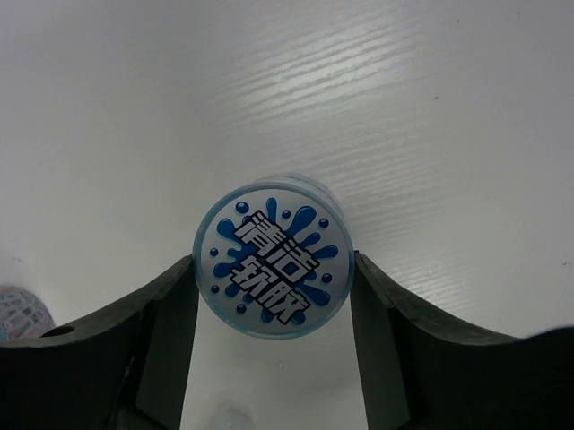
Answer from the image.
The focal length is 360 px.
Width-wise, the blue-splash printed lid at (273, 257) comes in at 60 mm.
